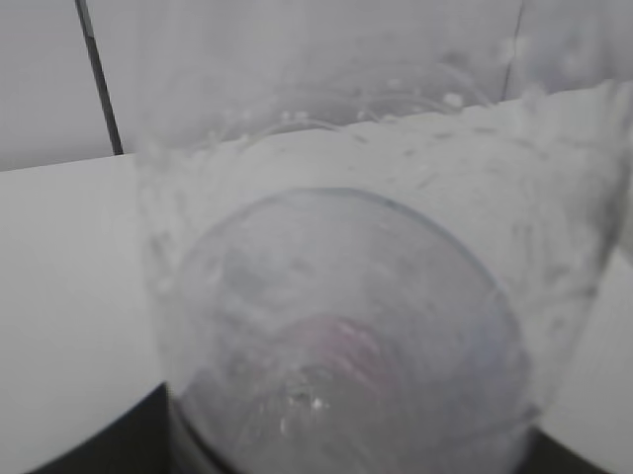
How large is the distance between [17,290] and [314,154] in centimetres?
22.9

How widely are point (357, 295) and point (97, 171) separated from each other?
222 millimetres

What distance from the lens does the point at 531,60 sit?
508 millimetres

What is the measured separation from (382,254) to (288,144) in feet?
0.519

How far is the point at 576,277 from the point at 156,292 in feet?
0.771

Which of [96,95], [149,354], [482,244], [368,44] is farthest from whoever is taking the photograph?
[368,44]

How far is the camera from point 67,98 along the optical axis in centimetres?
36.7

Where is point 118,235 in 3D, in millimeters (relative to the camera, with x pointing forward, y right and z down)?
(294, -119, 9)

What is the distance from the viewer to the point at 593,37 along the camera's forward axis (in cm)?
51.5

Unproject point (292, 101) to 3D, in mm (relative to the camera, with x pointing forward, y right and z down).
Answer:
(441, -22, -109)

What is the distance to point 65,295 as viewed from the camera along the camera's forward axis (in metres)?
0.249

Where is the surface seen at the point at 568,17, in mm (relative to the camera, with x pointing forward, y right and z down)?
(494, 253, -206)

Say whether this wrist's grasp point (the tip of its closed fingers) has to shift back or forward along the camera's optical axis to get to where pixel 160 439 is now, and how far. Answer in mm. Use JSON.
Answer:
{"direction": "back", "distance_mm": 49}

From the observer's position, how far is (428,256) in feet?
0.969

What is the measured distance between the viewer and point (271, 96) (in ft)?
1.415

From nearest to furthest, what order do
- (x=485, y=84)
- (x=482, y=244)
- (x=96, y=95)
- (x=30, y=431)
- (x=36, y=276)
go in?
(x=30, y=431), (x=36, y=276), (x=482, y=244), (x=96, y=95), (x=485, y=84)

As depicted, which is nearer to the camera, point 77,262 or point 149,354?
point 149,354

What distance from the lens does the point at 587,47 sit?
51.9cm

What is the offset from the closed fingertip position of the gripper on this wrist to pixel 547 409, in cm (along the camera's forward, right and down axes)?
(7.8, 9.1, 4.4)

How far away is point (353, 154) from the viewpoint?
1.318ft

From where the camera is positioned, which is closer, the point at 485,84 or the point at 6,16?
the point at 6,16

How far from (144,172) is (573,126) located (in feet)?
1.258

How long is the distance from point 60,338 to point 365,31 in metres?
0.343

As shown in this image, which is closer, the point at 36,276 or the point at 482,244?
the point at 36,276

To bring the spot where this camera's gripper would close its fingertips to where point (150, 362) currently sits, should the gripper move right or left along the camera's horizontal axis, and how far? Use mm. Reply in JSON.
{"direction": "left", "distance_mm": 75}

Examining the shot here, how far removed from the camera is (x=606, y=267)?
0.282 meters

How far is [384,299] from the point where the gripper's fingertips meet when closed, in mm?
143
